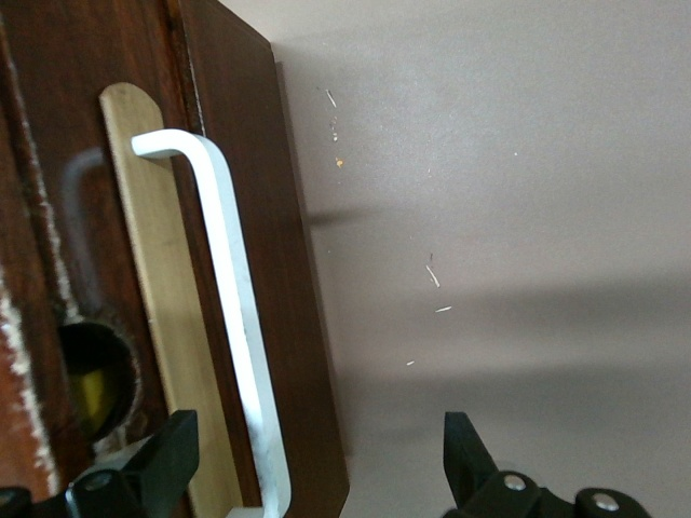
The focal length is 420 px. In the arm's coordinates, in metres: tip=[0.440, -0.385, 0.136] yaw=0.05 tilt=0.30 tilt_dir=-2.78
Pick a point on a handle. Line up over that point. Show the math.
Handle: at (164, 142)
Going straight down, the gripper lands at: (390, 315)
Error right in the image ≈ -0.053 m
Error up in the image ≈ 0.108 m
Image right, in the arm's axes = (cos(yaw), sin(yaw)) = (cos(0.05), sin(0.05)) = (0.999, 0.050)
Image up, in the arm's axes = (-sin(yaw), cos(yaw)) = (-0.050, 0.999)
Move = error right · image right + error up · image up = -0.053 · (0.999, 0.050) + 0.108 · (-0.050, 0.999) = (-0.058, 0.105) m
New position = tip + move = (0.440, -0.385) + (-0.058, 0.105) = (0.382, -0.280) m
Length of the move = √((-0.058)² + 0.105²) = 0.120 m
Lined up before the move (within 0.02 m)? 0.120 ≥ 0.02, so no
